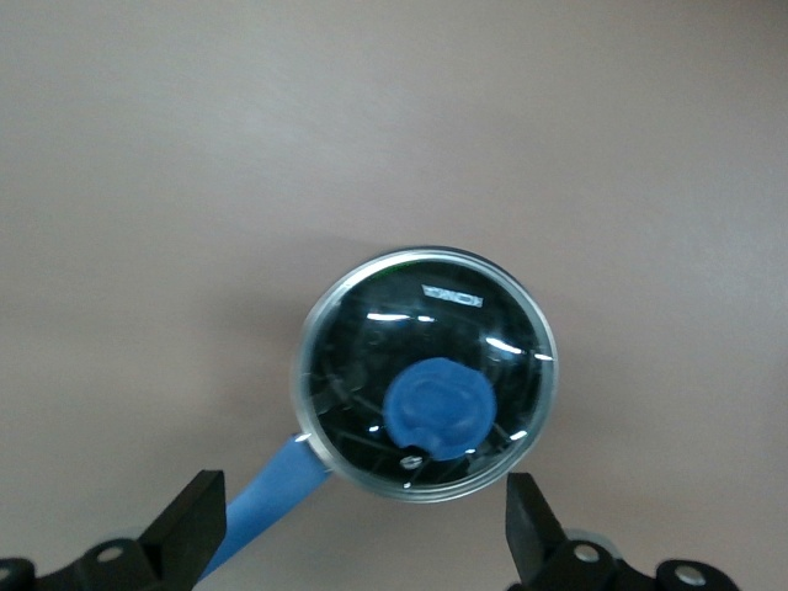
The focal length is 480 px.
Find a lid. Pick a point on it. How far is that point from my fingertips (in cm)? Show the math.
Where the fingertips would meet: pixel (367, 481), depth: about 16.4 cm
Lid: pixel (427, 363), depth: about 26.5 cm
Ahead = object depth - fingertip depth = 26.5 - 16.4 = 10.1 cm
Right of the fingertips: about 2.7 cm
Down from the fingertips: about -2.7 cm
Distance = sqrt(ahead^2 + right^2 + down^2) = sqrt(10.1^2 + 2.7^2 + (-2.7)^2) = 10.8 cm
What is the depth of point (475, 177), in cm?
37.4
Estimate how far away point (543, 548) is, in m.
0.112
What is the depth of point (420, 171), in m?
0.370
